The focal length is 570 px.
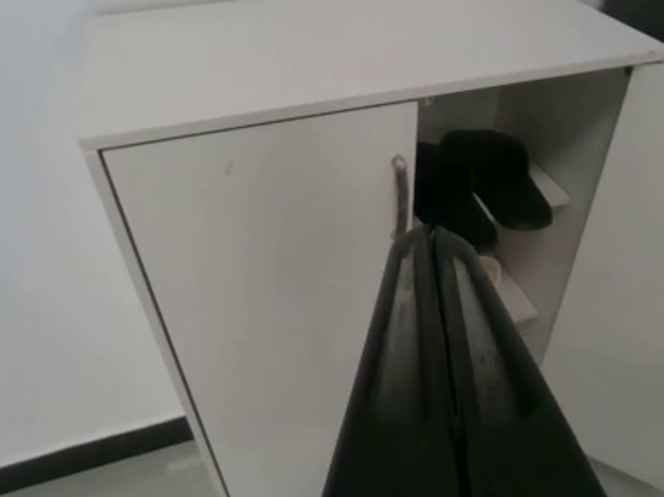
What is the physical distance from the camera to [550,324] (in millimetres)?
787

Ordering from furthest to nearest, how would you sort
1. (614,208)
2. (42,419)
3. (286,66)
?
(42,419) → (614,208) → (286,66)

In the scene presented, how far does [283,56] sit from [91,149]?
0.188 m

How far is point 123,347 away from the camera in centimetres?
91.3

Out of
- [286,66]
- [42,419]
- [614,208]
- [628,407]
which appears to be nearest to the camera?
[286,66]

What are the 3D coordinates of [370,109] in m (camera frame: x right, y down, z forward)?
(0.031, -0.110, 0.456)

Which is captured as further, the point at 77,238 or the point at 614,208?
the point at 77,238

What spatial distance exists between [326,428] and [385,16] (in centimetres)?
48.6

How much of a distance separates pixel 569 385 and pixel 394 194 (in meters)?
0.490

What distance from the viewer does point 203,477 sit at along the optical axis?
103.5 centimetres

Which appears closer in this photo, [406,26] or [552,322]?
[406,26]

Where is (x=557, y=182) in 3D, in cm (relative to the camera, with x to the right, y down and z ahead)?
(29.1, -8.5, 71.5)

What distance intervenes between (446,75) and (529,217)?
25.7 centimetres

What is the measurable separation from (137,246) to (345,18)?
0.309m

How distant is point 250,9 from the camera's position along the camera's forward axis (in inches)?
24.16

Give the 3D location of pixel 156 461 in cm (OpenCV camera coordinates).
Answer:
(-31.9, 39.2, 106.2)

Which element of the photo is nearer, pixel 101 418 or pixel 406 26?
pixel 406 26

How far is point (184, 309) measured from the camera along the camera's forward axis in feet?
1.700

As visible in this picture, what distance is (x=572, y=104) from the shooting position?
0.653m

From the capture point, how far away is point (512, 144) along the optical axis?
0.720 meters

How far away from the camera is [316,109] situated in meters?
0.442

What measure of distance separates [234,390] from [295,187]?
0.824 ft

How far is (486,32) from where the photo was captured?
1.774 feet
